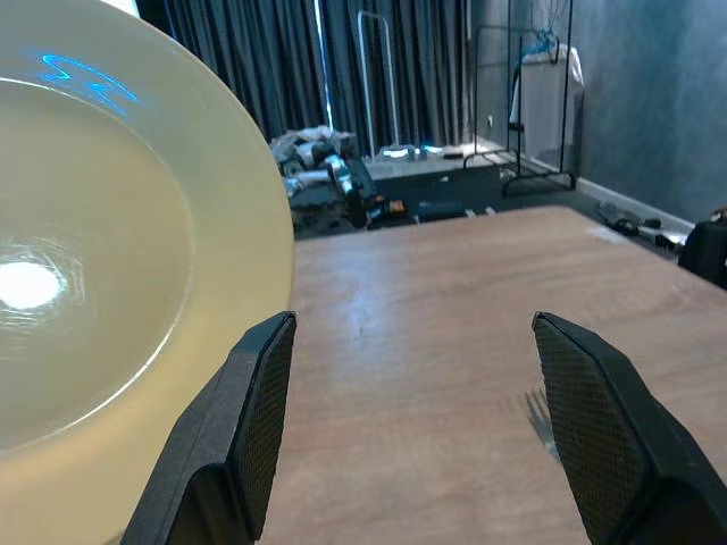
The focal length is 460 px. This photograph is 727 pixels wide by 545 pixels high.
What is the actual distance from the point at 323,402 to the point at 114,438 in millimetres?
225

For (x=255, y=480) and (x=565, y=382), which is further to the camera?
(x=565, y=382)

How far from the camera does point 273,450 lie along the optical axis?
0.281 ft

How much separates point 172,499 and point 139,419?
0.08m

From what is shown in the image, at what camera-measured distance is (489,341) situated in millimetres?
395

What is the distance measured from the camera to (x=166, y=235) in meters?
0.15

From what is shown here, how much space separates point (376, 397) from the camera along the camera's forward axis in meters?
0.34

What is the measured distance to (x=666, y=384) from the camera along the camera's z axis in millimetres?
325

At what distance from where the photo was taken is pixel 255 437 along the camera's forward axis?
2.93 inches

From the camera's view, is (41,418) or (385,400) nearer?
(41,418)

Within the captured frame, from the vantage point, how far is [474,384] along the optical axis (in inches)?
13.55

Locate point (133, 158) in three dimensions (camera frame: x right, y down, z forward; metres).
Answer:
(-0.082, -0.038, 0.162)

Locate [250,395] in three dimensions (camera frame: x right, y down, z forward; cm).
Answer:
(-1.9, 2.2, 7.6)

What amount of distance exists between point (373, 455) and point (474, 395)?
0.289 ft

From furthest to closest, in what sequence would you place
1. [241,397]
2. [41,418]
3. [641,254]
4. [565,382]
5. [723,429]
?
[641,254] → [723,429] → [41,418] → [565,382] → [241,397]

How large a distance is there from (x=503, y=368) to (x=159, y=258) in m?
0.28

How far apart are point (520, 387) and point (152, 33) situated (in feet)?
1.01

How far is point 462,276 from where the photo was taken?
51.8cm

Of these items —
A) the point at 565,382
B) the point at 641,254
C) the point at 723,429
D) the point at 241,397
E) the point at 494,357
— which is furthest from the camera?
the point at 641,254

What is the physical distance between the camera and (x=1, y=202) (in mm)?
131

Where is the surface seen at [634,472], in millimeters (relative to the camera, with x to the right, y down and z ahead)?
(40, 31, 68)

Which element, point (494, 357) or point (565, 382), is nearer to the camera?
point (565, 382)
